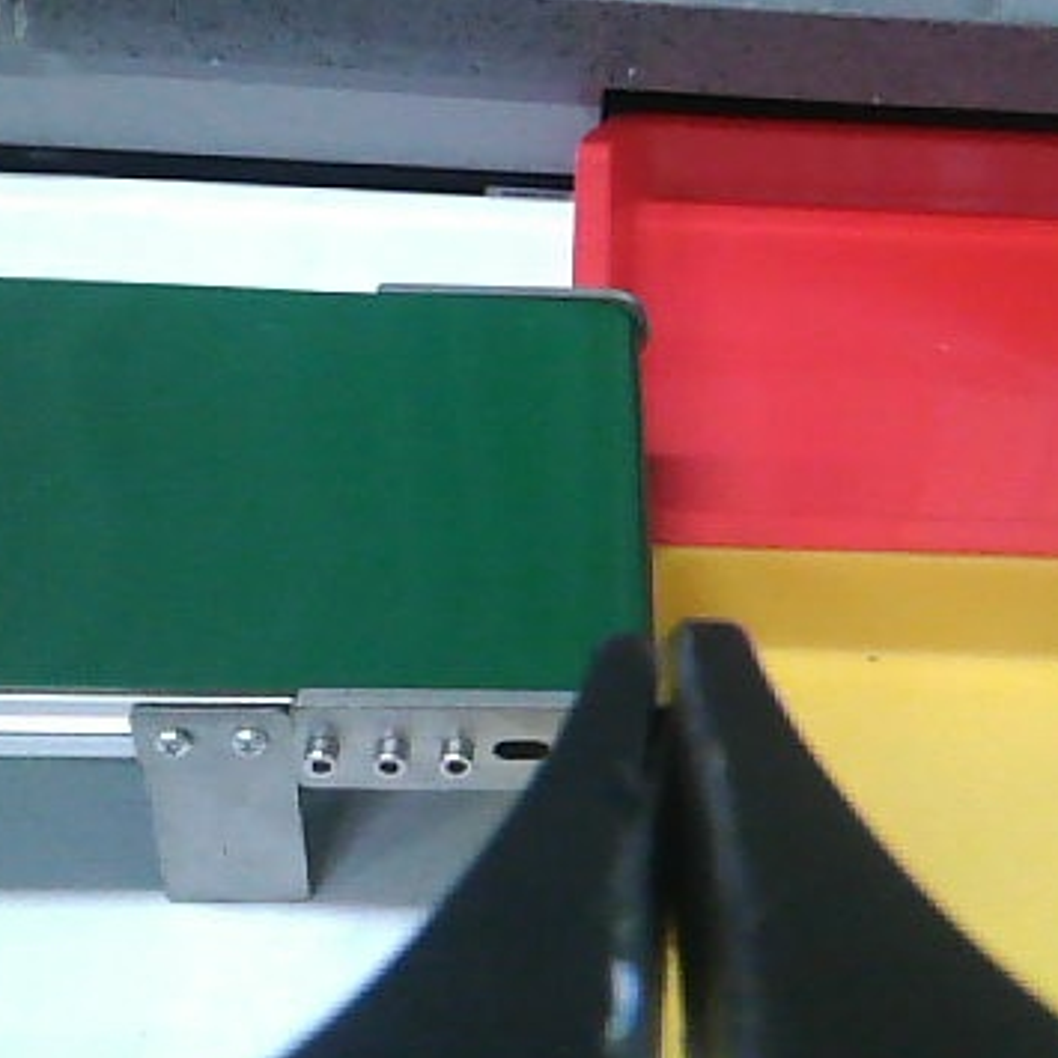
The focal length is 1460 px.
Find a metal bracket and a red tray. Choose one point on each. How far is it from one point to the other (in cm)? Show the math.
Metal bracket: at (216, 764), depth ≈ 31.9 cm
Red tray: at (940, 341), depth ≈ 55.0 cm
Gap in the image plane ≈ 22.1 cm
Depth gap = 55.0 − 31.9 = 23.1 cm
Total distance = √(gap in the image plane² + depth gap²) = √(22.1² + 23.1²) = 32.0 cm
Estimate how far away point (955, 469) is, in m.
0.489
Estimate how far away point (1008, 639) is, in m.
0.422
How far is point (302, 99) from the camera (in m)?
0.592
